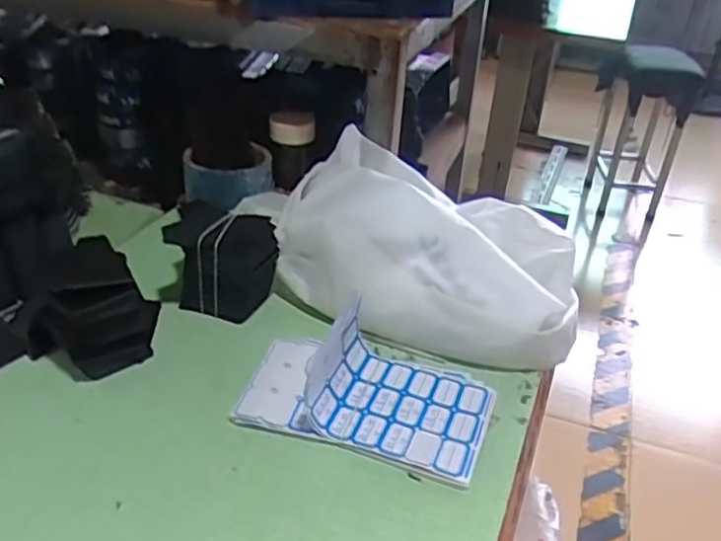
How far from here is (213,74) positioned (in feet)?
2.869

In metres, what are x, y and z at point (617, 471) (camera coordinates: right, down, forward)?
(0.593, 0.462, 1.542)

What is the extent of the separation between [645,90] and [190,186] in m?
2.061

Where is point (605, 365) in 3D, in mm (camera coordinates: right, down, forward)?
(681, 265, 1865)

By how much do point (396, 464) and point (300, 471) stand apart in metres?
0.080

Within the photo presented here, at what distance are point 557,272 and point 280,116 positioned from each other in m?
0.392

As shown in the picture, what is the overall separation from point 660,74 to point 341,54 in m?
1.951

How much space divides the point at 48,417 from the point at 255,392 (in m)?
0.176

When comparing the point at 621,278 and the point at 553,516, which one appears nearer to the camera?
the point at 553,516

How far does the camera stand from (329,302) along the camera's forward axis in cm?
71.7

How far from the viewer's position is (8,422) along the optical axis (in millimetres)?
566

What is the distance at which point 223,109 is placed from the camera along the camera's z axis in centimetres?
87.4

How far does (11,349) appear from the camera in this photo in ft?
2.082

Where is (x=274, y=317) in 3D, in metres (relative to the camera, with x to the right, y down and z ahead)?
(-0.094, 0.051, 0.732)

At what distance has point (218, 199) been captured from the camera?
31.67 inches

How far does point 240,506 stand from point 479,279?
0.308 meters

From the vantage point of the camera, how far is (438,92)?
117.1 cm

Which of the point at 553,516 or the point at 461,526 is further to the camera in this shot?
the point at 553,516

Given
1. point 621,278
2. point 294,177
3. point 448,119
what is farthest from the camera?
point 621,278

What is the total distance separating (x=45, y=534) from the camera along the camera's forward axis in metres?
0.485

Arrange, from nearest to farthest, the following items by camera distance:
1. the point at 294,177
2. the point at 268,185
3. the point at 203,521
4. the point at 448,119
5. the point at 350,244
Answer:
the point at 203,521, the point at 350,244, the point at 268,185, the point at 294,177, the point at 448,119

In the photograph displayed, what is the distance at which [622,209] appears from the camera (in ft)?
9.078

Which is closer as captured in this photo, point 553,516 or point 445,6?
point 445,6
